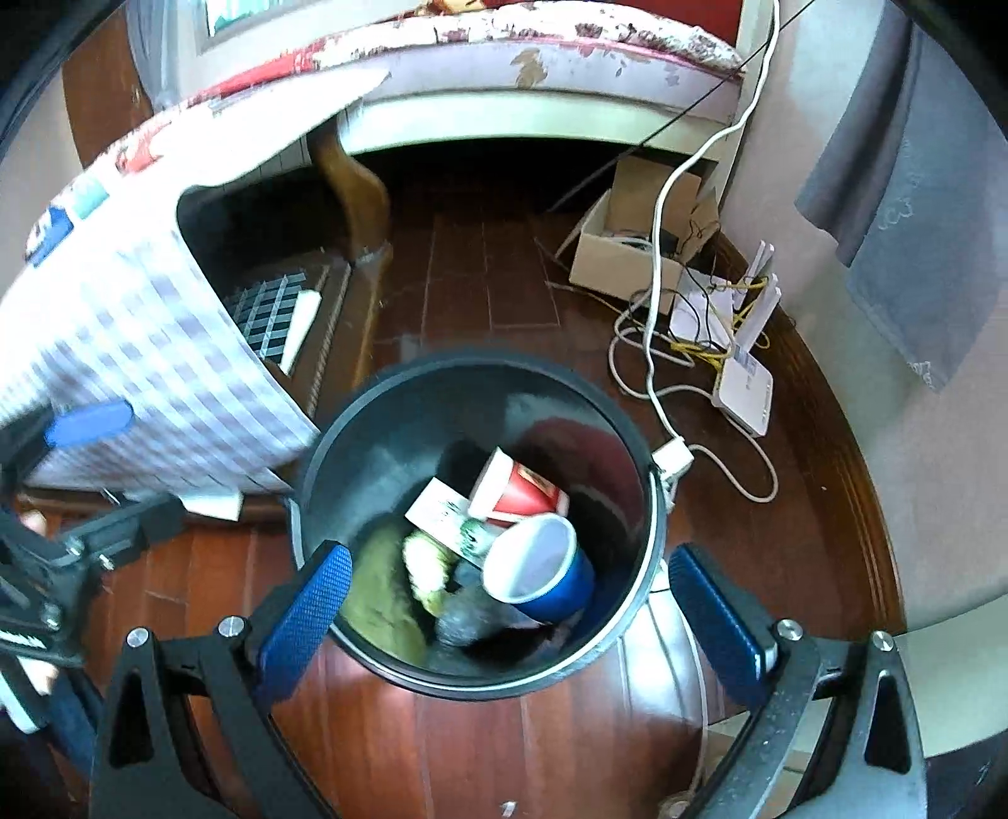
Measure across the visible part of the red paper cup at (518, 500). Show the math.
Real span ≈ 5.7 cm
Edge pixels: (502, 525), (536, 474)
Apparent span = √((536 − 502)² + (525 − 474)²) = 61 px
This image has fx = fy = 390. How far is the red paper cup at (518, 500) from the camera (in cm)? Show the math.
Depth = focal length × real span / apparent span = 390 × 5.7 / 61 = 36.4 cm
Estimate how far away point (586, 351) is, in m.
0.62
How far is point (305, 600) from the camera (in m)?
0.08
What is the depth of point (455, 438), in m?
0.37
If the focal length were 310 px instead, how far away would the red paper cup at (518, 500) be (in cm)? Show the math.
Depth = focal length × real span / apparent span = 310 × 5.7 / 61 = 29.0 cm
